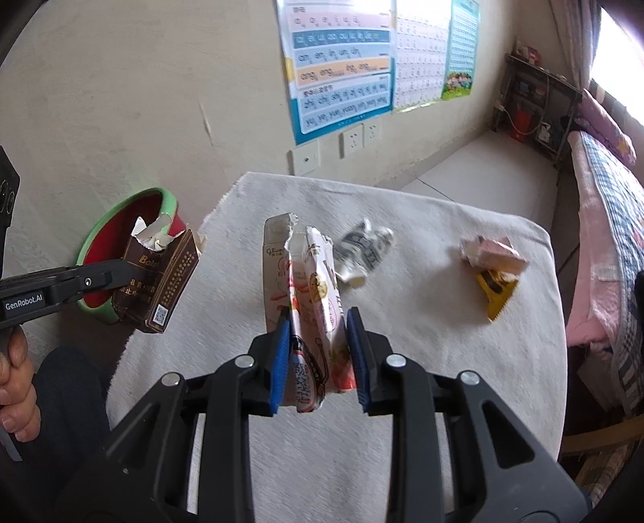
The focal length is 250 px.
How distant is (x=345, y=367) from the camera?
0.338 feet

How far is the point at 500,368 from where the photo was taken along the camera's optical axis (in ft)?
0.62

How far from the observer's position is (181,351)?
226 mm

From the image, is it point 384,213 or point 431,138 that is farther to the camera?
point 431,138

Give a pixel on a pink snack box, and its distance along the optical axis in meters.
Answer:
(310,306), 0.115 meters

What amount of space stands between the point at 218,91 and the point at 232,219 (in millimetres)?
266

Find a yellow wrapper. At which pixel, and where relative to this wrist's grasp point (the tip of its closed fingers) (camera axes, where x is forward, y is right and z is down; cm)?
[495, 287], offset (8.4, 18.5, 0.0)

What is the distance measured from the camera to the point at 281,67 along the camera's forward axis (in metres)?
0.41

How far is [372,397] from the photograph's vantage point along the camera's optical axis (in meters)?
0.07

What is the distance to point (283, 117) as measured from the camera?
502 mm

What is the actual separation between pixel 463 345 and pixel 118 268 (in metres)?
0.31

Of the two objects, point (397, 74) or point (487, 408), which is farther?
point (397, 74)

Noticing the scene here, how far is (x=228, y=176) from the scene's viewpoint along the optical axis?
1.662 ft

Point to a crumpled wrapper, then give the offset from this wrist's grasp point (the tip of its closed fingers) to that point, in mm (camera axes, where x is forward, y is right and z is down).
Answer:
[364,251], offset (118, 44, -38)

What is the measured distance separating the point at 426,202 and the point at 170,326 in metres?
0.38

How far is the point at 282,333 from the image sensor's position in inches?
3.85

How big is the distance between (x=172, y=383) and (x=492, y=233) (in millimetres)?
383

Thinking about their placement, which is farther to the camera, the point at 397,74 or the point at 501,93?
the point at 501,93

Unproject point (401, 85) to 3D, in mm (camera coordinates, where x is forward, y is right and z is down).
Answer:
(665, 275, -563)

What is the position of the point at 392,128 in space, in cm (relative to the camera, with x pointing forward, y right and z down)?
(77.7, 25.5, -44.2)
